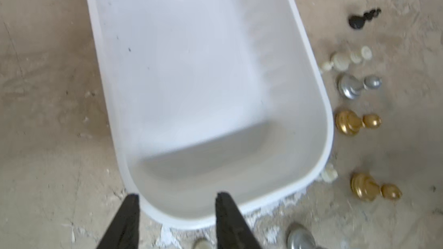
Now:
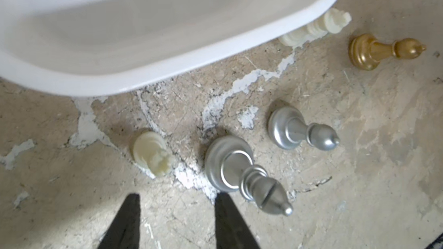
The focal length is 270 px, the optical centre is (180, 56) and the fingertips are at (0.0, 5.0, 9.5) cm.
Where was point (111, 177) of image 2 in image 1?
out of view
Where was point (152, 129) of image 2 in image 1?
[206, 239]
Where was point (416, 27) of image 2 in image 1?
[410, 165]
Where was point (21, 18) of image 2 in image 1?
[136, 161]
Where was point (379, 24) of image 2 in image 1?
[375, 163]
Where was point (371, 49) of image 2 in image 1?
[366, 187]
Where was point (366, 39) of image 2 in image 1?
[363, 177]
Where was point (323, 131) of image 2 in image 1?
out of view
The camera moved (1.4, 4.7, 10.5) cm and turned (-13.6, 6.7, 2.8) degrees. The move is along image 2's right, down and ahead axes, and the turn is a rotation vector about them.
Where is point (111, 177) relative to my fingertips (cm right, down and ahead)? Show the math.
Match in image 1: out of view, so can't triangulate
Depth ≈ 14.0 cm
Right of the camera ≈ -3.6 cm
Down from the camera ≈ 5.9 cm
Offset = (right, down, depth) - fingertips = (-3.6, 5.9, 14.0) - (0.0, 5.0, 9.5) = (-3.6, 0.9, 4.5) cm
Between the fingers? no
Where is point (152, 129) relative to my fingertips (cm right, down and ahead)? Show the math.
Match in image 1: (206, 239)
Lens distortion: small
Corrected for the turn = (206, 239) rotated by (13.6, -6.7, -2.8) degrees = (179, 156)
Shift in x = 179 - 152 = 27 px
Pixels from centre = 179 - 180 = -1 px
Depth = (focal length * move right - pixels from centre * move ahead) / shift = (270 * 1.4 - (-1) * 10.5) / 27 = (378 - (-10.5)) / 27 = 388.5 / 27 = 14.4 cm
Right of the camera ≈ -1.5 cm
Down from the camera ≈ 3.7 cm
Offset = (right, down, depth) - fingertips = (-1.5, 3.7, 14.4) - (0.0, 5.0, 9.5) = (-1.5, -1.3, 4.9) cm
Between the fingers? no
